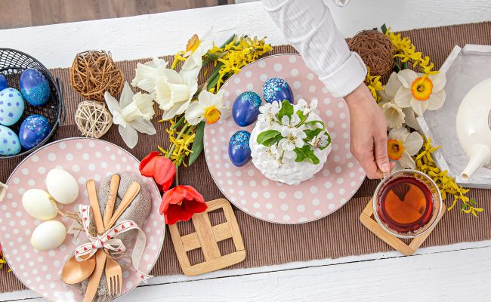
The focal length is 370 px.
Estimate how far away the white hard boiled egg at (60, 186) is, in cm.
74.1
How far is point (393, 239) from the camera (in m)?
0.76
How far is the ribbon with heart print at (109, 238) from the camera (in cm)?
72.0
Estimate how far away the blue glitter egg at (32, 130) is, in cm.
72.9
